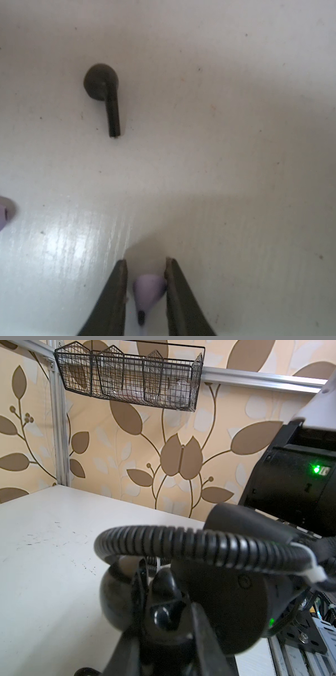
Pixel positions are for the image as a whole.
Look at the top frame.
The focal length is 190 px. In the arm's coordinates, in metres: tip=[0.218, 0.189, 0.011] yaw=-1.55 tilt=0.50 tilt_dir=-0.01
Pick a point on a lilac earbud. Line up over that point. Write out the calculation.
Lilac earbud: pixel (149, 286)
Where the gripper would land: (144, 265)
Offset right in the picture ≈ 0.002 m
Offset up in the picture ≈ -0.006 m
Picture right, in the arm's axes = (cos(yaw), sin(yaw)) = (cos(-1.55), sin(-1.55)) = (0.021, -1.000)
Picture up, in the arm's axes = (-sin(yaw), cos(yaw)) = (1.000, 0.021)
Move = offset right · picture right + offset up · picture up = 0.002 · (0.021, -1.000) + (-0.006) · (1.000, 0.021) = (-0.006, -0.002) m
Goal = tip + move = (0.218, 0.189) + (-0.006, -0.002) = (0.212, 0.187) m
Distance to move = √((-0.006)² + (-0.002)²) = 0.006 m
Lined up before the move (within 0.02 m)? 0.006 < 0.02, so yes
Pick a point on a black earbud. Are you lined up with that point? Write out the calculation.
Black earbud: pixel (104, 87)
Where the gripper would land: (144, 265)
Offset right in the picture ≈ -0.018 m
Offset up in the picture ≈ 0.082 m
Picture right, in the arm's axes = (cos(yaw), sin(yaw)) = (cos(-1.55), sin(-1.55)) = (0.021, -1.000)
Picture up, in the arm's axes = (-sin(yaw), cos(yaw)) = (1.000, 0.021)
Move = offset right · picture right + offset up · picture up = -0.018 · (0.021, -1.000) + 0.082 · (1.000, 0.021) = (0.082, 0.020) m
Goal = tip + move = (0.218, 0.189) + (0.082, 0.020) = (0.300, 0.209) m
Distance to move = √(0.082² + 0.020²) = 0.084 m
Lined up (within 0.02 m)? 0.084 ≥ 0.02, so no
